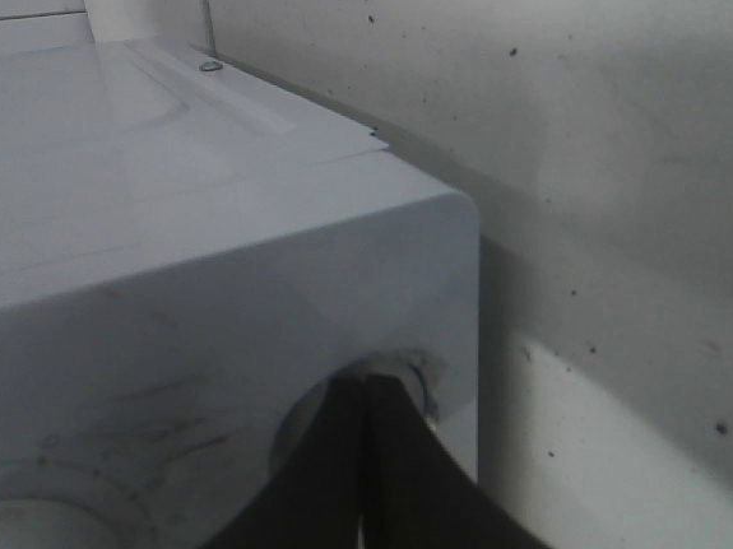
Camera distance of the spot at pixel column 551, row 387? -> 0.139 meters
Tell me how far it is between the spot at pixel column 180, row 266 and the microwave at column 143, row 232. -> 0.013 meters
what's the real distance the spot at pixel column 436, row 255 to the spot at pixel column 386, row 271 -> 0.011 meters
What's the distance to the spot at pixel column 26, row 305 from the camera position? -> 0.087 meters
Which one is deeper in the image, the spot at pixel column 360, row 59 or the microwave at column 143, row 232? -> the spot at pixel column 360, row 59
